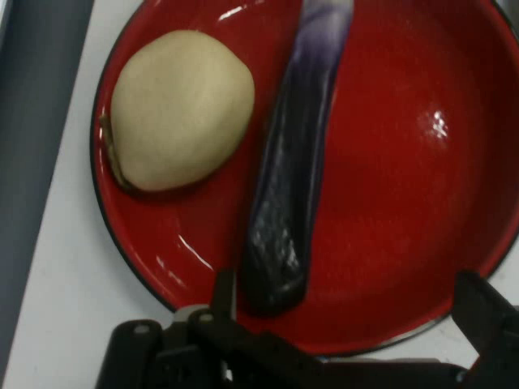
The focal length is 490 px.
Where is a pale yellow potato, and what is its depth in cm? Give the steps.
Position in the image: (180, 109)
Opposite edges: (143, 190), (212, 37)
Apparent size = sqrt((212 - 143)^2 + (190 - 37)^2) = 168 px
Real size ≈ 9.0 cm
Depth = focal length * real size / apparent size = 490 * 9.0 / 168 = 26.2 cm
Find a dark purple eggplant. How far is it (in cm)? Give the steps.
Position in the image: (292, 186)
Opposite edges: (263, 150), (323, 160)
Apparent size = sqrt((323 - 263)^2 + (160 - 150)^2) = 61 px
Real size ≈ 3.2 cm
Depth = focal length * real size / apparent size = 490 * 3.2 / 61 = 25.7 cm
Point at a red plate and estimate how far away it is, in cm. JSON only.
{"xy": [405, 162], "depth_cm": 28.8}
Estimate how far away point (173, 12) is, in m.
0.29
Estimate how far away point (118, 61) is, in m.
0.28
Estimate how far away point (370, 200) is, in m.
0.29
